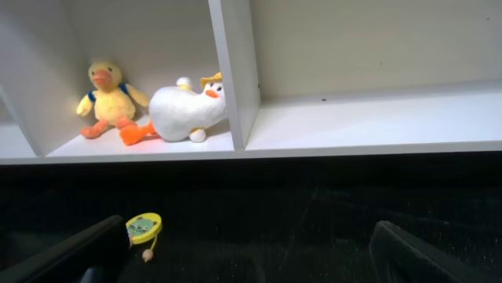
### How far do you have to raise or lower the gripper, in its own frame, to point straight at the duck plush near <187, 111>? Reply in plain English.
It's 52 mm down.

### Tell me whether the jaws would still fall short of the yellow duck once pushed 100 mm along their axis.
Yes

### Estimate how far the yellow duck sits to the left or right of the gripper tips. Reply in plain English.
229 mm to the left or so.

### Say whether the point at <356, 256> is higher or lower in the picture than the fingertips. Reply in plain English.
The point at <356, 256> is lower in the picture.

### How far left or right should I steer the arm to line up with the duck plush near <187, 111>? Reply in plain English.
Roughly 90 mm to the left.

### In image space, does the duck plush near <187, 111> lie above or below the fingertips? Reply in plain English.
The duck plush near <187, 111> appears above the fingertips in the 2D image.

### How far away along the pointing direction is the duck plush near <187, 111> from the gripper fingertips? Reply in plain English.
Around 253 mm to go.

